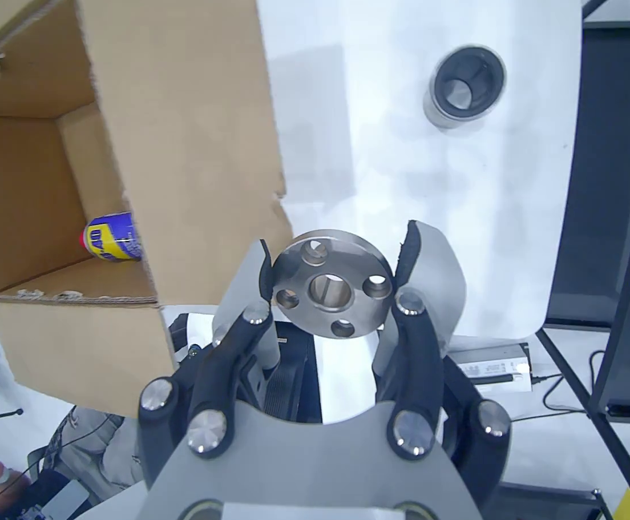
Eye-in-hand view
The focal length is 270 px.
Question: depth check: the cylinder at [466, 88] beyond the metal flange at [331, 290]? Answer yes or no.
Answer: Yes.

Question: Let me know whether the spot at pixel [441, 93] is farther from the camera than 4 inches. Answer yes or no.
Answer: Yes.

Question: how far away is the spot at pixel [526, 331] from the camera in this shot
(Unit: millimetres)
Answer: It's roughly 296 millimetres from the lens.

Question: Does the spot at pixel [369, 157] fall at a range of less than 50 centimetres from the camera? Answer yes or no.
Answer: Yes.

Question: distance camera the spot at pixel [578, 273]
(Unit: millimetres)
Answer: 718 millimetres from the camera.

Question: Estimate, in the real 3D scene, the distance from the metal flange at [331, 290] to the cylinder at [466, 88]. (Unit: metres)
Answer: Just about 0.239 metres.

